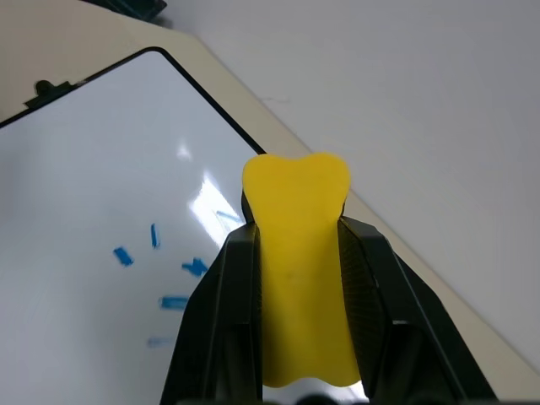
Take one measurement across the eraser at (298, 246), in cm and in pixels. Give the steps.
Physical span ≈ 6.2 cm
Edge pixels: (295, 159), (305, 377)
Span in pixels = √((305 - 295)² + (377 - 159)²) = 218 px
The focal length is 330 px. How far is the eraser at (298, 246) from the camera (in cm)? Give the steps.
Distance = focal length × physical span / span in pixels = 330 × 6.2 / 218 = 9.4 cm
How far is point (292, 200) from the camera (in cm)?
10.0
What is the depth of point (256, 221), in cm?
9.7
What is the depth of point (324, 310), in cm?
8.7
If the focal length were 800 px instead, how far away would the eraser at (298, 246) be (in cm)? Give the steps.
Distance = focal length × physical span / span in pixels = 800 × 6.2 / 218 = 22.8 cm
